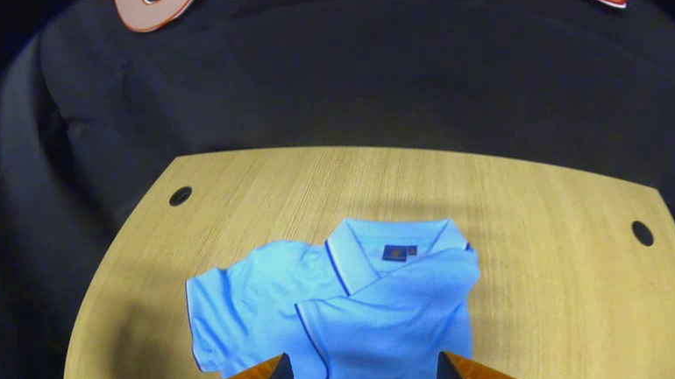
1. is the shirt at pixel (356, 358) closer than 38 cm to the camera
yes
2. is the wooden table at pixel (567, 289) closer than 47 cm to the camera
yes
3. is the spot at pixel (130, 194) closer than 100 cm to the camera
yes
4. is the spot at pixel (276, 325) closer than 10 cm to the camera
no
5. is the spot at pixel (364, 108) closer than 100 cm to the camera
yes
6. is the spot at pixel (437, 105) closer than 80 cm to the camera
yes
